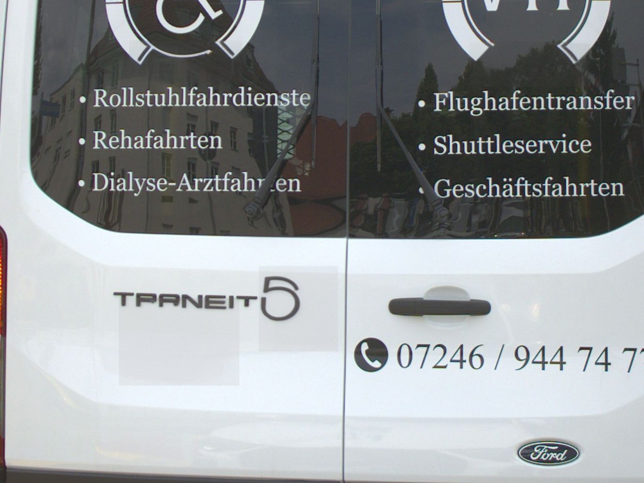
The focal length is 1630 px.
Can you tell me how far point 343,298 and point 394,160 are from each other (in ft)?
1.14

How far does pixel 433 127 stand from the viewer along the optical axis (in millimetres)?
3806

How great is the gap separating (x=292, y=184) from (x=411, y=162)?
342mm

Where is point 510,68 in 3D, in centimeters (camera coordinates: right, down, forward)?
(44, -40, 377)

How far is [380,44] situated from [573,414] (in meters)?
0.96

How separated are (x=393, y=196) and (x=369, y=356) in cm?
38

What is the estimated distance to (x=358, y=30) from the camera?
12.3ft

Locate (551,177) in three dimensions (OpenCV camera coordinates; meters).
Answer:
(0.53, -0.15, 3.74)

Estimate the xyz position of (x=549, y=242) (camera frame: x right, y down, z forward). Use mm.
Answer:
(523, 3, 3763)

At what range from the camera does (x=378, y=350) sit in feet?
12.4

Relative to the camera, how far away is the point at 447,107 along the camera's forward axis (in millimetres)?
3781

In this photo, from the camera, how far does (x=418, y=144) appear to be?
378cm

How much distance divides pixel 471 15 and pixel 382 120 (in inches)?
12.6

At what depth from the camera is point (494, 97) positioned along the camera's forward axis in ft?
12.7

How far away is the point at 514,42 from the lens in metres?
3.86

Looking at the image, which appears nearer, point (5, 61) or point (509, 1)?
point (509, 1)

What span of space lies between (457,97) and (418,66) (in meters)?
0.13

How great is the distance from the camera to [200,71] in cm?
388

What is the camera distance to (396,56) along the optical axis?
12.4 feet

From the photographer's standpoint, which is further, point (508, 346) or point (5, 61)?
point (5, 61)
